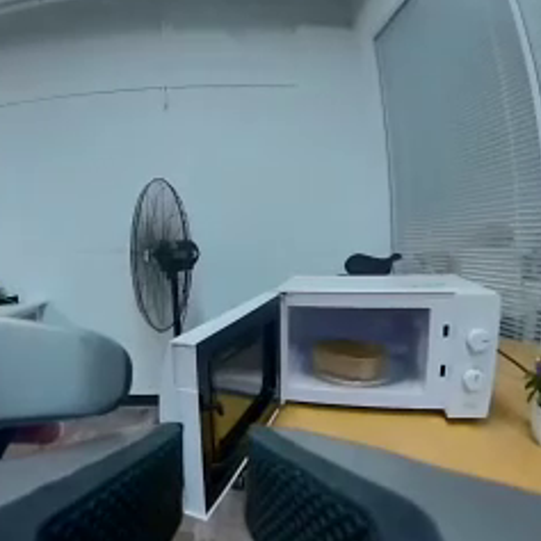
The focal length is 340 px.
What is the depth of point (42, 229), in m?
2.083
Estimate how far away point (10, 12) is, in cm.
181.3
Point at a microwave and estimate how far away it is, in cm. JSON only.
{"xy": [275, 364], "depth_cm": 65.5}
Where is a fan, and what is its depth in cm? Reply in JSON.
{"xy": [163, 254], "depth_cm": 169.0}
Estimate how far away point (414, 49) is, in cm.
149.8
